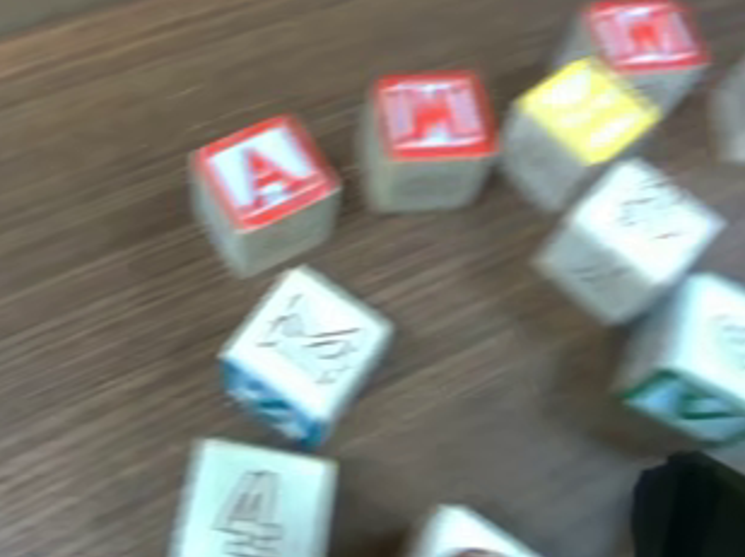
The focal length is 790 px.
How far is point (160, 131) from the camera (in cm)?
25.8
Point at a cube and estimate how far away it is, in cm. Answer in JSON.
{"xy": [259, 502], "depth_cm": 17.3}
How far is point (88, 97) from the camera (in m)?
0.264
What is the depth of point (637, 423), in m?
0.217
